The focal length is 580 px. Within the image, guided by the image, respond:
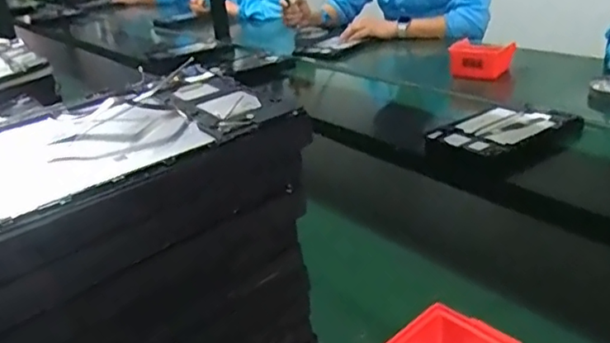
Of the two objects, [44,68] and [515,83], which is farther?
[515,83]

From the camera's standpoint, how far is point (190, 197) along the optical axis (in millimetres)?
348

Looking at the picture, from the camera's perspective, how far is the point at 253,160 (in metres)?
0.370

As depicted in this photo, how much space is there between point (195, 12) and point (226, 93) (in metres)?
2.059

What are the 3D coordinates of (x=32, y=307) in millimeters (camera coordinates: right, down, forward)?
(-143, 71, 302)

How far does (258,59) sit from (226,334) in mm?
1268

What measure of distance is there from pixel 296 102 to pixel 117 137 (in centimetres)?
155.5

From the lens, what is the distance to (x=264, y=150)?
1.220 feet

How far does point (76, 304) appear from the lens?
1.048ft

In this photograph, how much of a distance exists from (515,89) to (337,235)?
3.031ft

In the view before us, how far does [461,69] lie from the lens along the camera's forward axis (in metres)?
1.321

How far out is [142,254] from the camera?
339 millimetres

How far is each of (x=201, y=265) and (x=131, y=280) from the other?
0.050 metres

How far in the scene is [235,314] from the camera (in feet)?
1.382

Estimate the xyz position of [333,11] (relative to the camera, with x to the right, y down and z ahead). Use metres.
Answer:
(0.097, -0.537, 1.936)

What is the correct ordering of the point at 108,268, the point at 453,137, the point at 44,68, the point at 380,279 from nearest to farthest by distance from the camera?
the point at 108,268
the point at 380,279
the point at 453,137
the point at 44,68

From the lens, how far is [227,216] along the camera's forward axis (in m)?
0.373

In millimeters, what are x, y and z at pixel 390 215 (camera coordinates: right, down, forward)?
(150, 76, 1007)

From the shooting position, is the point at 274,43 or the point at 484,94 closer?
the point at 484,94

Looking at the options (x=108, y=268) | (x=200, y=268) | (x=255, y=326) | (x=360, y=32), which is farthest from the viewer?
(x=360, y=32)

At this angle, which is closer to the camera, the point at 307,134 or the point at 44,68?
the point at 307,134

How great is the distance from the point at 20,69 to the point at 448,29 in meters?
1.157

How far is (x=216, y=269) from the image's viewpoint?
387 mm
